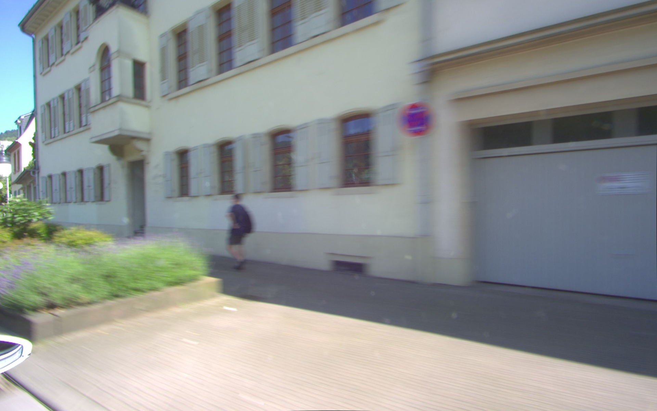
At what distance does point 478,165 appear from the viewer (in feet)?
19.4

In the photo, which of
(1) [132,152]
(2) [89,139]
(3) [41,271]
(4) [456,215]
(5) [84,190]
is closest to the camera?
(3) [41,271]

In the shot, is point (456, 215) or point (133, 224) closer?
point (456, 215)

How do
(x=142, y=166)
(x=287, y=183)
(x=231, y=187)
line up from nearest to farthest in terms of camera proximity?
(x=287, y=183), (x=231, y=187), (x=142, y=166)

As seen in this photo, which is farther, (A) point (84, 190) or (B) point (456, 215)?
(A) point (84, 190)

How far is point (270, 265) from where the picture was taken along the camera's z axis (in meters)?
8.09

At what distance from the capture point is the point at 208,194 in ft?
32.6

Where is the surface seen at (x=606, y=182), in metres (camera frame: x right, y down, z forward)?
(4.12, -0.42, 4.98)

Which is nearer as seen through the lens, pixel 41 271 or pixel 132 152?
pixel 41 271

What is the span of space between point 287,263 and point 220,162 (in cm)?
389

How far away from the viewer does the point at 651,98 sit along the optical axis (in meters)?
4.51

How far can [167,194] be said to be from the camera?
36.8 ft

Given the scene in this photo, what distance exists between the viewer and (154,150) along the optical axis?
38.8ft

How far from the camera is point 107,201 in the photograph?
14.1 m

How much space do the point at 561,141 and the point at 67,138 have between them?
67.4 feet

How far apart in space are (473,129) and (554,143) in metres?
1.24

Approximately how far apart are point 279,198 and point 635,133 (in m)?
6.62

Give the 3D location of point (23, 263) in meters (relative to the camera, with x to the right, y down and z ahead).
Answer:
(-3.86, 0.63, 4.24)

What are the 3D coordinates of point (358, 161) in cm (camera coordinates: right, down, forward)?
(61, -101, 708)

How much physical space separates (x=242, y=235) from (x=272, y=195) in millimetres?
1316

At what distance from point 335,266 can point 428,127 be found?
3359mm

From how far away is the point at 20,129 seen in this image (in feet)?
108

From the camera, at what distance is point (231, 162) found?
957 centimetres
